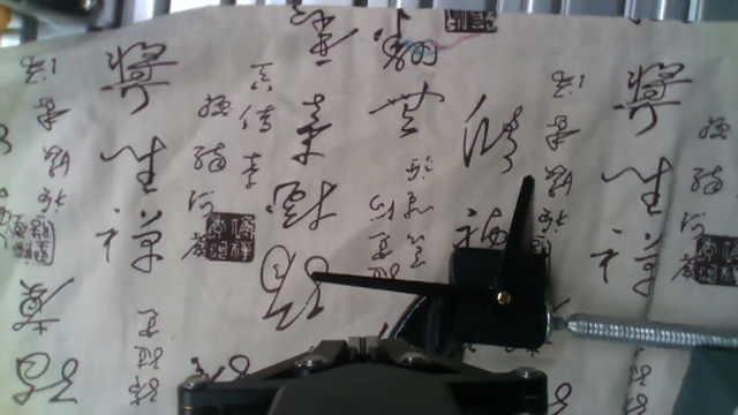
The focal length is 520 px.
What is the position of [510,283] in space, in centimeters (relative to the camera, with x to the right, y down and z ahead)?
(7.8, 4.5, 29.5)

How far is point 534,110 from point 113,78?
0.248 m

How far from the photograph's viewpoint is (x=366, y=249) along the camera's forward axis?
0.318 meters

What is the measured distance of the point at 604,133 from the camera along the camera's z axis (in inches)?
12.38

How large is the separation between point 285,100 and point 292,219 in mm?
72

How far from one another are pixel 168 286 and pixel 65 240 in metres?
0.068

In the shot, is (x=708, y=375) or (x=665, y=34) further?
(x=665, y=34)

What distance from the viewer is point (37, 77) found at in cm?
30.2

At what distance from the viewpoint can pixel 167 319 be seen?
0.320m

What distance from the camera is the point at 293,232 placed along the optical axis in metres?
0.318

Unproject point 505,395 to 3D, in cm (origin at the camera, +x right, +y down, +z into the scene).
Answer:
(3.0, 4.4, 11.8)

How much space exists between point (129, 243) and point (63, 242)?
40 mm

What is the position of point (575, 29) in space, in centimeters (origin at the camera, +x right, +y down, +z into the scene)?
(12.1, -10.3, 31.1)

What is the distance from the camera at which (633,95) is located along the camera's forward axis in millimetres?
313

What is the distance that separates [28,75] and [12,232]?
0.311ft

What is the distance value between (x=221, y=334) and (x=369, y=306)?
0.302ft

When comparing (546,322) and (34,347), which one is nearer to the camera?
(546,322)

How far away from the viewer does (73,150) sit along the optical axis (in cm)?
31.4

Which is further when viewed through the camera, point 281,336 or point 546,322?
point 281,336

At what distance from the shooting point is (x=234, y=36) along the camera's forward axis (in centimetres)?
30.6

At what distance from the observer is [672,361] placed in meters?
0.317
